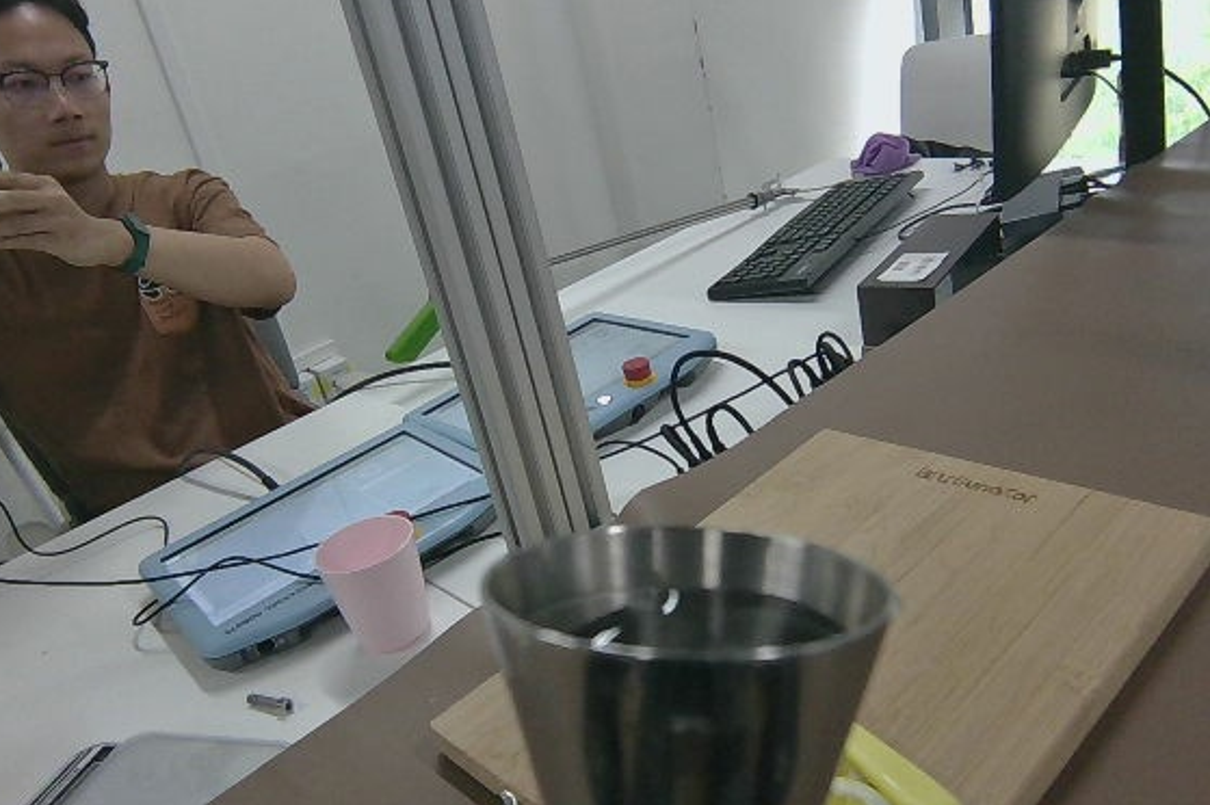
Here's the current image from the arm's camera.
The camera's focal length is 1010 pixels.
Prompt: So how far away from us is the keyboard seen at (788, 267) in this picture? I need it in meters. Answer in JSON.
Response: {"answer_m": 1.255}

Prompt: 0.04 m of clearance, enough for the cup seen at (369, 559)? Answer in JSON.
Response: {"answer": false}

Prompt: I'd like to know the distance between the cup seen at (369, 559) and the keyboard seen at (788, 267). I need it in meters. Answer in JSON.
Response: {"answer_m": 0.699}

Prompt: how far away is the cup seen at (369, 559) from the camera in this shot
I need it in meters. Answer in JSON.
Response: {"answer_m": 0.772}

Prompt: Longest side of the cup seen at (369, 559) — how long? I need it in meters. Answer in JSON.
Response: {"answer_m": 0.101}

